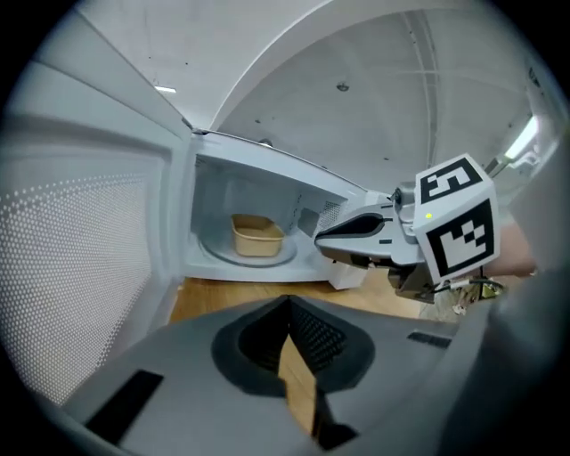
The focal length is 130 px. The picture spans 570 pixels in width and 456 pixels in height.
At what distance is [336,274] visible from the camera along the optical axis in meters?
0.304

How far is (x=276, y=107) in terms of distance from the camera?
106.93 inches

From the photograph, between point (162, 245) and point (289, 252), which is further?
point (289, 252)

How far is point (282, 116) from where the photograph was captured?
307.4 centimetres

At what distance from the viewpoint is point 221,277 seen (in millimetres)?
222

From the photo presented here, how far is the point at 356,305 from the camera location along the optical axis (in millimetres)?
275

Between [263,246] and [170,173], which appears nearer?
[170,173]

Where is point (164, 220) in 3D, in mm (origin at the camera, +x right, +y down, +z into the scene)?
(-138, -9, 124)

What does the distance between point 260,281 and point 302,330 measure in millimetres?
187

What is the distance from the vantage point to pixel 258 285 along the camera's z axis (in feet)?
0.856

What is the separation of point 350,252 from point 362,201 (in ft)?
0.600

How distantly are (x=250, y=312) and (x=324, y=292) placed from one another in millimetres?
268

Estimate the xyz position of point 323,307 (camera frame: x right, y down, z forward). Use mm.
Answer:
(27, 54, 82)

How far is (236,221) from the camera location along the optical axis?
0.368m

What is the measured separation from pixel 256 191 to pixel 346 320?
44.0cm

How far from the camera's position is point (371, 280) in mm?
401
